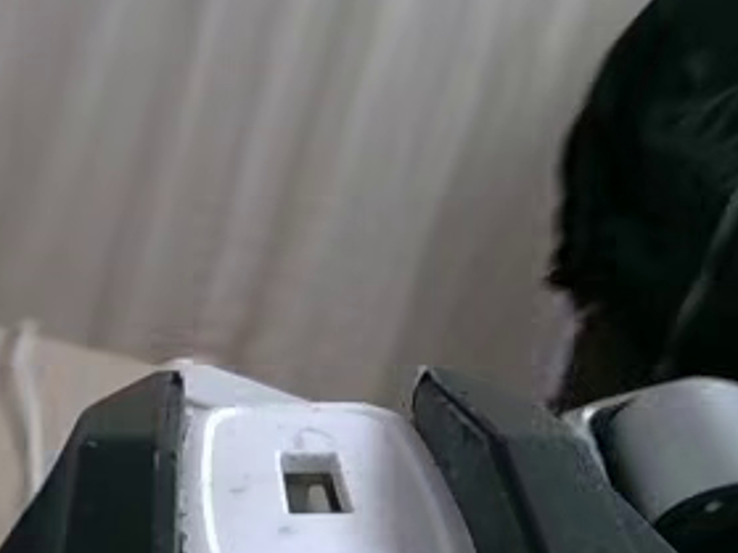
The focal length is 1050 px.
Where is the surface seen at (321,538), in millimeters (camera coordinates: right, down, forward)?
(-4, 19, 77)

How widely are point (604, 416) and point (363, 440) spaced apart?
347 mm

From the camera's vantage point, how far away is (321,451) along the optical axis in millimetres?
89

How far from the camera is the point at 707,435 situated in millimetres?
389

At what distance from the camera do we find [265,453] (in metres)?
0.087

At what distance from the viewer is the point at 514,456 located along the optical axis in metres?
0.079

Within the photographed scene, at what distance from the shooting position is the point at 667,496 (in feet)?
1.232

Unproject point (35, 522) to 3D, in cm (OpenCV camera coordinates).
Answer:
(-2.3, 1.7, 7.0)

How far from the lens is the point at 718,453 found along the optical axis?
0.380 metres

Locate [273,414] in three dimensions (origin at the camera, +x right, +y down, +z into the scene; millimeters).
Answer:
(-9, 12, 93)

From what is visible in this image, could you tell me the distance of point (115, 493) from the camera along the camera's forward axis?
2.83 inches

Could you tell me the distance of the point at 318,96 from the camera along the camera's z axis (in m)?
1.728

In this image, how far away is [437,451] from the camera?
0.296 ft
